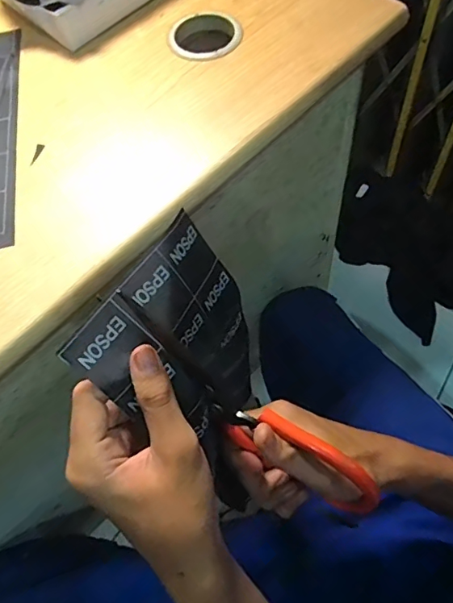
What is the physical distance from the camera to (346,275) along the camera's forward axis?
113.2cm

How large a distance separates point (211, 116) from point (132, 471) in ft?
0.929

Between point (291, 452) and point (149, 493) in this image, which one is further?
point (291, 452)

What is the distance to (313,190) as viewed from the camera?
1.941 ft

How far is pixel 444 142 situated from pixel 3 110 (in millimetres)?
909

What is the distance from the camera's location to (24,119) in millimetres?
417

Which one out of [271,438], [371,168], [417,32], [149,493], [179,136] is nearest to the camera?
[149,493]

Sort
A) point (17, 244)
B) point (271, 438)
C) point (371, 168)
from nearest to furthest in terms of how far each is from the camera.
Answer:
point (271, 438), point (17, 244), point (371, 168)

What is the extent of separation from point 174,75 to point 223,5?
0.338ft

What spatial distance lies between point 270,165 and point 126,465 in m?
0.312

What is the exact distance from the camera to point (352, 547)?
1.472 feet

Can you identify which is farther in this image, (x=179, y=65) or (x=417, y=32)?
(x=417, y=32)

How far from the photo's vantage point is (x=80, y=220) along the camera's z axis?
0.374m

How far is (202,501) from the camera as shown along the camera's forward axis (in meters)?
0.270

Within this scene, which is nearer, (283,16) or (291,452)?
(291,452)

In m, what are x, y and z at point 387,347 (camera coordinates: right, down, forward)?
(0.354, 0.100, 1.076)

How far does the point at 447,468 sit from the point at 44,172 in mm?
371

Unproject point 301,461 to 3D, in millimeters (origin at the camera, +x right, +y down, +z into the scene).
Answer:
(45, 94, 297)

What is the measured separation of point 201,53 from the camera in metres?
0.431

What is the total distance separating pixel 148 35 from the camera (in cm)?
45.1

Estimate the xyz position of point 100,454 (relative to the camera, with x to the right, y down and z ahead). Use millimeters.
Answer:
(-64, 78, 263)

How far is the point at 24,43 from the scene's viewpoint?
1.509 feet

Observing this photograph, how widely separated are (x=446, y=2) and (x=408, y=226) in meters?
0.464
